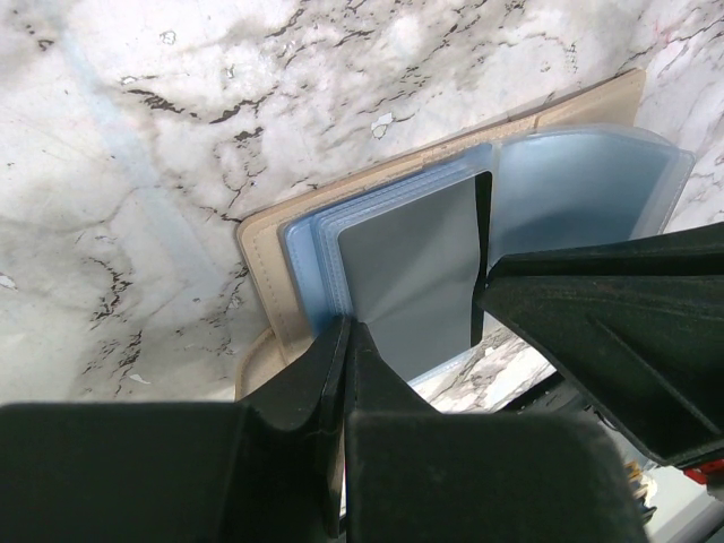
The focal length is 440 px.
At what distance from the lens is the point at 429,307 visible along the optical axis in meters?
0.162

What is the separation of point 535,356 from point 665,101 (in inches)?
5.84

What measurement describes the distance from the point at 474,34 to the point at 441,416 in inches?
4.74

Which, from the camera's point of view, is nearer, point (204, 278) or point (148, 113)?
point (148, 113)

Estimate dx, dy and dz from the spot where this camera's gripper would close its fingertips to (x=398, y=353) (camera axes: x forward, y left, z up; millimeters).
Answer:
(21, -19, -11)

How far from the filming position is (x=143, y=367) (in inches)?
5.11

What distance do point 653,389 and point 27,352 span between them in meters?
0.181

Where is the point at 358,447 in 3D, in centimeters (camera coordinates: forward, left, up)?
(3.1, 0.0, -1.2)

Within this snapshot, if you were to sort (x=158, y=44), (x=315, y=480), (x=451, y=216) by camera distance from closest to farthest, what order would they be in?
(x=315, y=480) → (x=158, y=44) → (x=451, y=216)

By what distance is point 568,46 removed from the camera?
0.141m

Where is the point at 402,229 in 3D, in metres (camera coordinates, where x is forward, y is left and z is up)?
(0.136, -0.011, 0.015)

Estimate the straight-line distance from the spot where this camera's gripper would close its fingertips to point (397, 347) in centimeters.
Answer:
2.7

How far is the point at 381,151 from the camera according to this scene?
0.128 metres

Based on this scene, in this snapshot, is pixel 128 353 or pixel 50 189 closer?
pixel 50 189

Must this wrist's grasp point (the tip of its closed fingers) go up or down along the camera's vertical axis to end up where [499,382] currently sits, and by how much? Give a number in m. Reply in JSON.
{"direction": "down", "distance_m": 0.044}

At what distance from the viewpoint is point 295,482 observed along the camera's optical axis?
0.053 meters

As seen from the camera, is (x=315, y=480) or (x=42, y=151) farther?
(x=42, y=151)

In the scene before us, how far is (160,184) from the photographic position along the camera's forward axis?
0.103 m

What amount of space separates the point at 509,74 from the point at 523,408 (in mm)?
242

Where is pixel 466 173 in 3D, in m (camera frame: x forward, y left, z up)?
(0.138, -0.032, 0.032)

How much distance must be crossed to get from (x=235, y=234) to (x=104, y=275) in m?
0.033

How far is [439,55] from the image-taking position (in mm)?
120

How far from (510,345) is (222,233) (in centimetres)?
17.7

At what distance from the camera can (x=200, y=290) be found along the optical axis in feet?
0.408

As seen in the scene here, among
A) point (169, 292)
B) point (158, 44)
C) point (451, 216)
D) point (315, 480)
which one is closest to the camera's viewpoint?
point (315, 480)

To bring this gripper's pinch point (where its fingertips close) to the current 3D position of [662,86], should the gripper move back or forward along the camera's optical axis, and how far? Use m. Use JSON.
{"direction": "forward", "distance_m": 0.027}

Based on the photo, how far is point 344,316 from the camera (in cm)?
14.4
